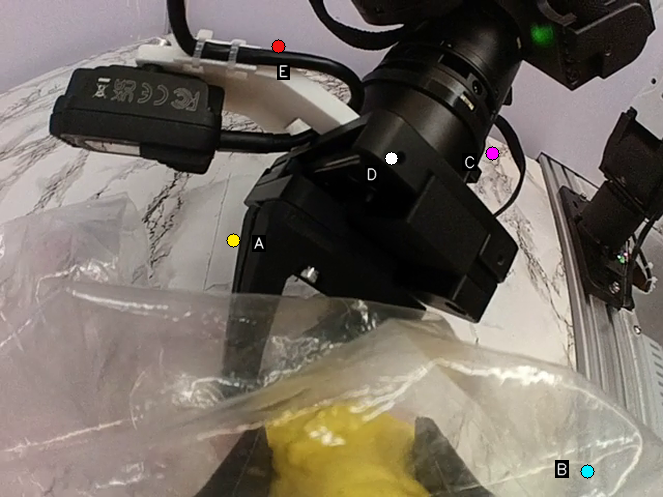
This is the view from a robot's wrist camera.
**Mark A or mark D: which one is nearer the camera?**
Mark D is the nearer one.

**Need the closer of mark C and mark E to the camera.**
I'd say mark C.

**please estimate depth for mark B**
138 mm.

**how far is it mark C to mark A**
Just about 360 mm.

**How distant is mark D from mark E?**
My estimate is 576 mm.

